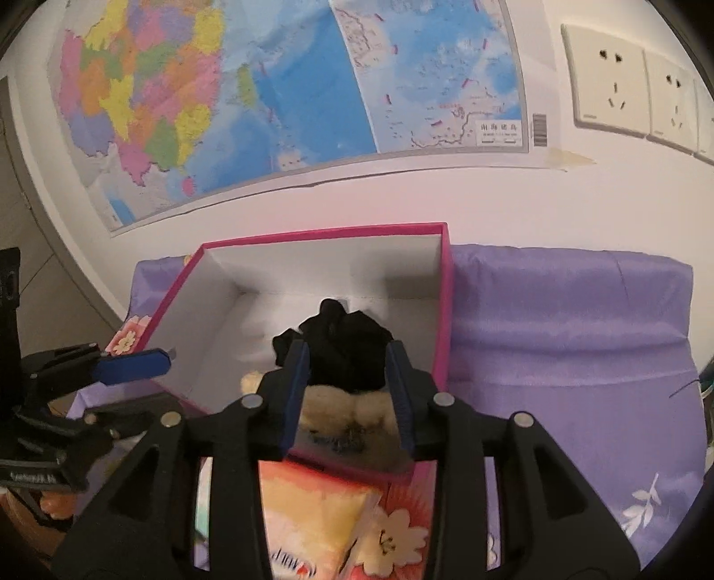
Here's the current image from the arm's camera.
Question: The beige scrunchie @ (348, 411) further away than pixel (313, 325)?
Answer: No.

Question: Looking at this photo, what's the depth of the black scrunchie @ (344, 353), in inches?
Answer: That's 7.9in.

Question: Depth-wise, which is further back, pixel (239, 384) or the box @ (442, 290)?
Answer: I think pixel (239, 384).

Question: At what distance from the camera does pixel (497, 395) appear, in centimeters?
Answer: The depth is 18.9cm.

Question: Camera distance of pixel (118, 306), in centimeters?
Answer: Pixel (118, 306) sits about 113.3cm away.

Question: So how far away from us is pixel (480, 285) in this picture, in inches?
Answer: That's 9.5in.

